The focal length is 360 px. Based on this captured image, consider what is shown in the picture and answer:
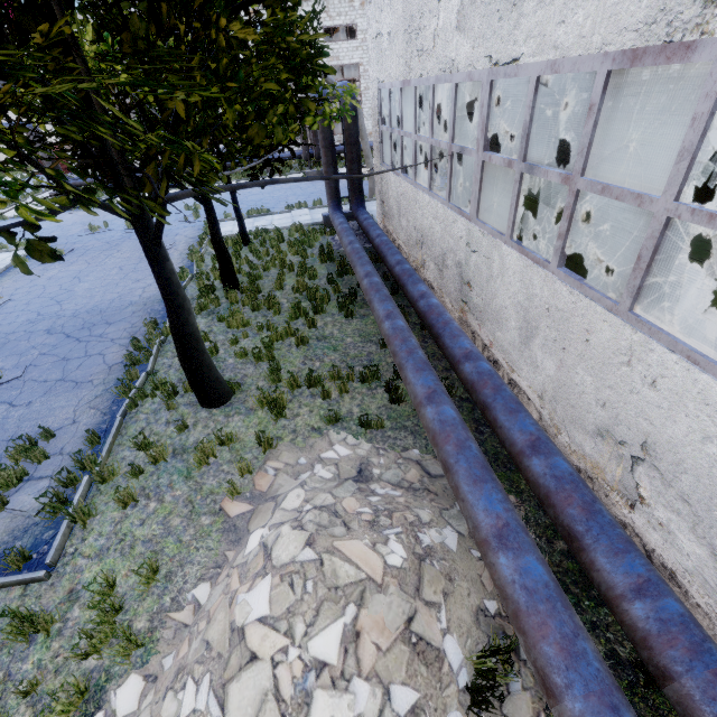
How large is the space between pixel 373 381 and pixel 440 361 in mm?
1653

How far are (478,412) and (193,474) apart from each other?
531cm

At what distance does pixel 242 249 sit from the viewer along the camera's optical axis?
51.1 feet

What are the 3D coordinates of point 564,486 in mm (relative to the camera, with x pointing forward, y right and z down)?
(4117, 2361, 1473)

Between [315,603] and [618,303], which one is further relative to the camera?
[618,303]

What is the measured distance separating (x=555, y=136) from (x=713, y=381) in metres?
16.3

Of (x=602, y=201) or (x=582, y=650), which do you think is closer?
(x=582, y=650)

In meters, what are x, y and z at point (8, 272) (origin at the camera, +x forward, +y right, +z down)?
(15.78, -15.41, -3.77)

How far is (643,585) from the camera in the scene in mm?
3273

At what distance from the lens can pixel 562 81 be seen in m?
14.2

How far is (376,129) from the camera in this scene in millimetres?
13383

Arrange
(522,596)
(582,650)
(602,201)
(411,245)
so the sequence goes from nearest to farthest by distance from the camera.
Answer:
(582,650) → (522,596) → (602,201) → (411,245)

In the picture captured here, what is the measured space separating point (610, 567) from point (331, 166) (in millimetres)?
14295

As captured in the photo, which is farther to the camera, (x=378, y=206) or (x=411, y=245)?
(x=378, y=206)

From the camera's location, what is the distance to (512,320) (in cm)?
652

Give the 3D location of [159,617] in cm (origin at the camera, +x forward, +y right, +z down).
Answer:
(454, -252, 329)

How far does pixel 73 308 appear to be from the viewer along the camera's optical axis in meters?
12.2

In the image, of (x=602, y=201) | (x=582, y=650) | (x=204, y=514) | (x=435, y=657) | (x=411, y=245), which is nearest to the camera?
(x=582, y=650)

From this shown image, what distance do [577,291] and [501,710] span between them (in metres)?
4.83

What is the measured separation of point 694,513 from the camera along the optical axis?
3.73m

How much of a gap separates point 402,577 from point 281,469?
9.61ft

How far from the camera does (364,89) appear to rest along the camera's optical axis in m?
32.4

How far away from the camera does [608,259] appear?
557 centimetres
